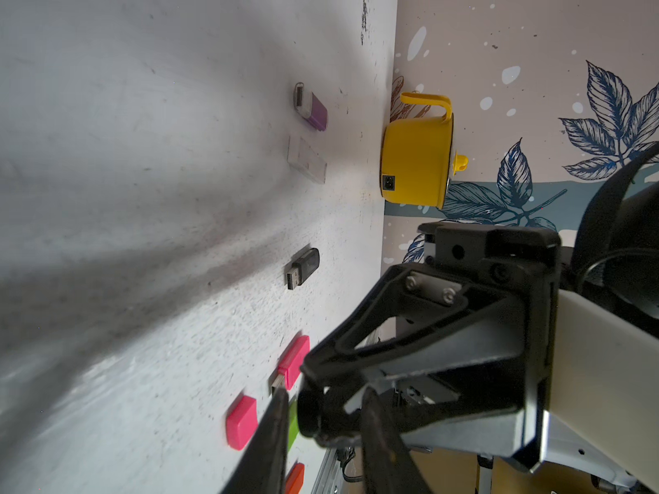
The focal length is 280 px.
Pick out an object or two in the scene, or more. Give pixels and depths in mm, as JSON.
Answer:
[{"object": "tabletop", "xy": [101, 278], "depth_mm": 80}]

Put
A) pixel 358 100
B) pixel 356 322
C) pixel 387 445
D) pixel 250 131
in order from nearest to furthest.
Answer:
pixel 387 445
pixel 356 322
pixel 250 131
pixel 358 100

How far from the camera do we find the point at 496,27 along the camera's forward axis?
563mm

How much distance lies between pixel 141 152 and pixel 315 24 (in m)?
0.180

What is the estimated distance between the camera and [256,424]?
16.0 cm

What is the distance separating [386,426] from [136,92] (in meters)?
0.118

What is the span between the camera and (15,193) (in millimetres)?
61

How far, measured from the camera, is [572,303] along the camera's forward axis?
11.4 centimetres

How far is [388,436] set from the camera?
0.073 metres

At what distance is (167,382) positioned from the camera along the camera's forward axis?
107mm

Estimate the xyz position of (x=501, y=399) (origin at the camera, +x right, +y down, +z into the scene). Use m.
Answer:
(0.070, 0.058, 0.116)

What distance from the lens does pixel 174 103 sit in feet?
0.316

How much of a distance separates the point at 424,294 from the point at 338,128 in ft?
0.656

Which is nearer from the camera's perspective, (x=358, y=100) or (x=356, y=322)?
(x=356, y=322)

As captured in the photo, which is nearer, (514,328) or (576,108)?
(514,328)

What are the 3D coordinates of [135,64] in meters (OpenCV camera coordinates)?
(-0.059, -0.052, 0.082)

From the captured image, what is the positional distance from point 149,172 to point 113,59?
0.030 m

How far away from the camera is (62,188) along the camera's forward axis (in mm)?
69
